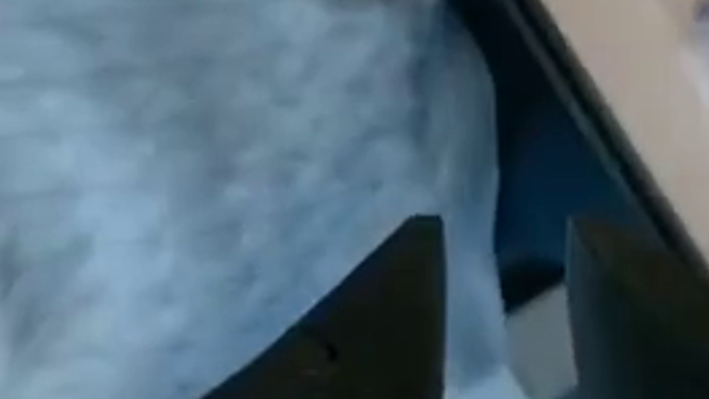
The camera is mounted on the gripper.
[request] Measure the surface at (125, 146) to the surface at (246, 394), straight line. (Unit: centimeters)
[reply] 36.5
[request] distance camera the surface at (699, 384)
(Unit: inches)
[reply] 2.7
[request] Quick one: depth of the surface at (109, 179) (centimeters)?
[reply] 41.6
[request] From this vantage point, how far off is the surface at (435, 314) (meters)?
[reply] 0.082
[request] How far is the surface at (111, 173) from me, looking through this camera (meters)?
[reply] 0.416
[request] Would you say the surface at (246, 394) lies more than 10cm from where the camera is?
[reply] No.
